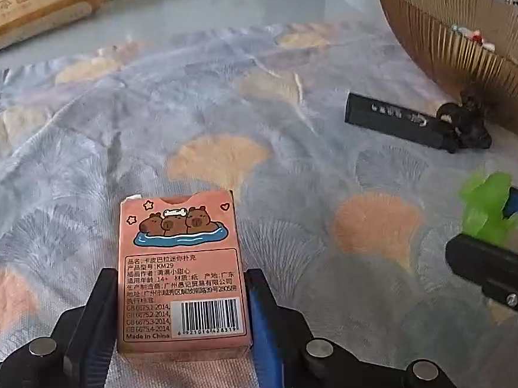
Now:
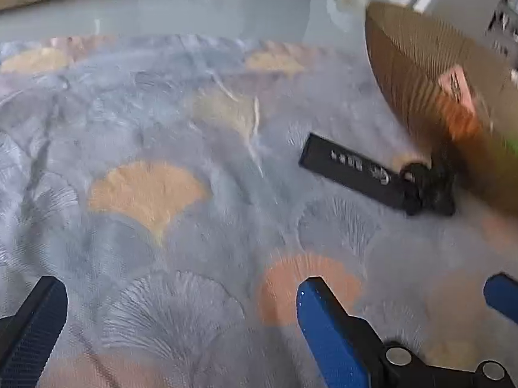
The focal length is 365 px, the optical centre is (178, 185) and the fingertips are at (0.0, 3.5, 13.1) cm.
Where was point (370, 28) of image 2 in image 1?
out of view
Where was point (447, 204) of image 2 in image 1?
[483, 138]
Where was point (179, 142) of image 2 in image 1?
[236, 116]
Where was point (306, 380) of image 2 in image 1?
[391, 297]
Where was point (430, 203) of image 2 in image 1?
[468, 138]
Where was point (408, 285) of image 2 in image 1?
[462, 211]
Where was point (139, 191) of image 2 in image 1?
[210, 160]
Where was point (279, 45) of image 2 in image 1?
[304, 25]
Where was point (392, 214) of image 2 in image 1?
[436, 153]
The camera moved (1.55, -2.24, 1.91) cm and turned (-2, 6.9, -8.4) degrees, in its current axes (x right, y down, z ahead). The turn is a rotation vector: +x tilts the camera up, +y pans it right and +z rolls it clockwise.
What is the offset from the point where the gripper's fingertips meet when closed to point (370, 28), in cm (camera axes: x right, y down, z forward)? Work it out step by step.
Match in image 1: out of view, so can't triangulate
Depth by eye ≈ 21.4 cm
Right of the camera ≈ 13.6 cm
Down from the camera ≈ -11.1 cm
From the fingertips = (right, down, depth) - fingertips = (13.6, -11.1, 21.4) - (0.0, 3.5, 13.1) = (13.6, -14.6, 8.3) cm
Is that point where the fingertips would close? no
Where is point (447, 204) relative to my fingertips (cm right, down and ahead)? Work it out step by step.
Match in image 1: (483, 138)
Lens distortion: too large to triangulate
Depth by eye ≈ 18.1 cm
Right of the camera ≈ 16.7 cm
Down from the camera ≈ 1.2 cm
From the fingertips = (right, down, depth) - fingertips = (16.7, 1.2, 18.1) - (0.0, 3.5, 13.1) = (16.7, -2.3, 5.0) cm
Is that point where the fingertips would close? no
